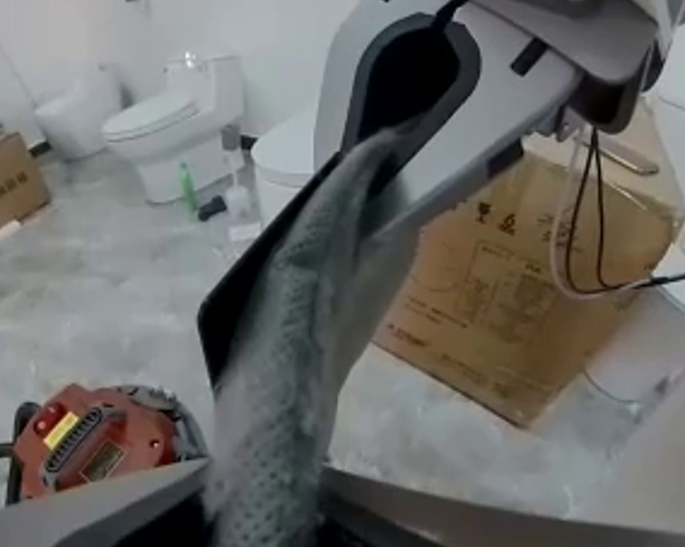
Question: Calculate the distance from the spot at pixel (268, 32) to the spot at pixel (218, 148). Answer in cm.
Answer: 63.1 cm

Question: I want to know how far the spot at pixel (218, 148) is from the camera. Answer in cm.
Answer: 172.2 cm

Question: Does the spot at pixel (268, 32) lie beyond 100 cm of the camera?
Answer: yes

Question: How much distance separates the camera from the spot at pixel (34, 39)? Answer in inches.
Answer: 71.5 in

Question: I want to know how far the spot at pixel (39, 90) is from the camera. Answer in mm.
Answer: 2019 mm

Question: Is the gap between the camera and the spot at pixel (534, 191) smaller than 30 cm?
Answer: no

